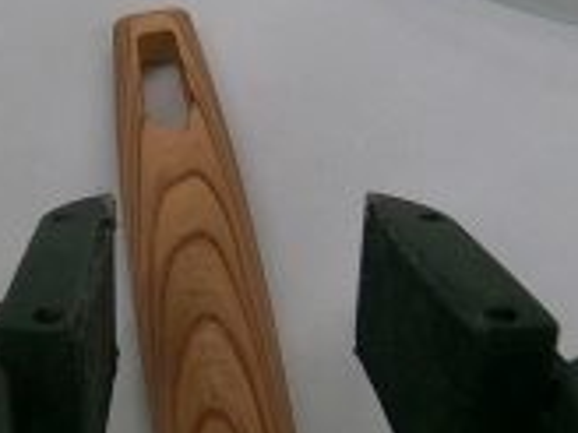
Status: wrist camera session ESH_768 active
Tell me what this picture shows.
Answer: A wooden handle with curved grain lines and a hole near its end lies on a pale surface, with two dark gripper fingers on either side.
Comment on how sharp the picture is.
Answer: The picture is somewhat soft and blurry, with low detail.
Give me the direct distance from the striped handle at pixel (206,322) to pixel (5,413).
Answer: Roughly 7 centimeters.
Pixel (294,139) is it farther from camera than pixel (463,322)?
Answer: Yes.
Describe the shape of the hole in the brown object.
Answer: The hole is an elongated slot, roughly a rounded rectangle.
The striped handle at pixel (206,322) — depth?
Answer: Roughly 14 centimeters.
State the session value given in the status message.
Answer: ESH_768
